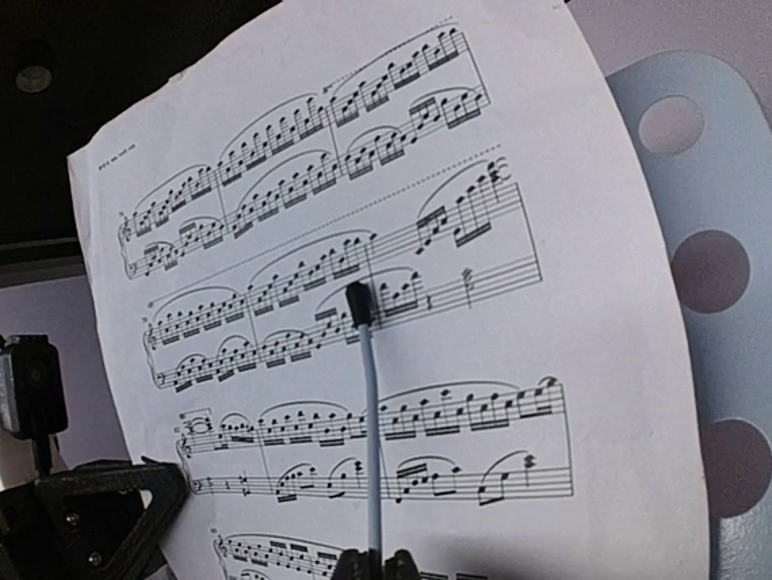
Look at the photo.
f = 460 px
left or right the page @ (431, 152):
Right
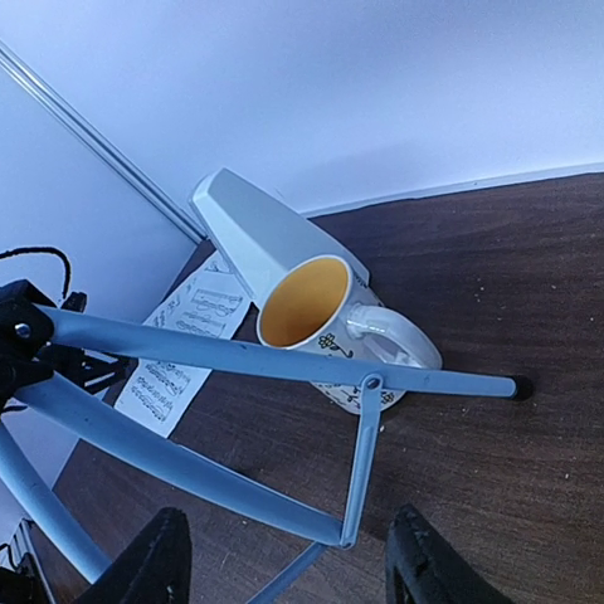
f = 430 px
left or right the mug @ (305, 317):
Right
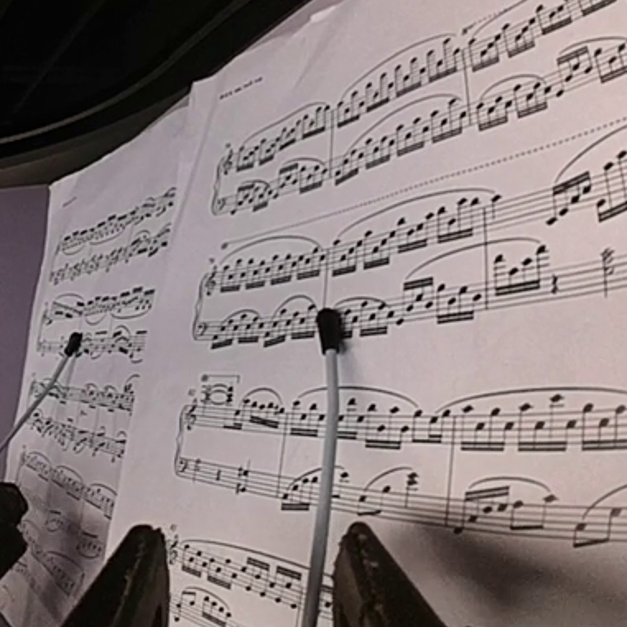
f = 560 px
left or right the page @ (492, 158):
Right
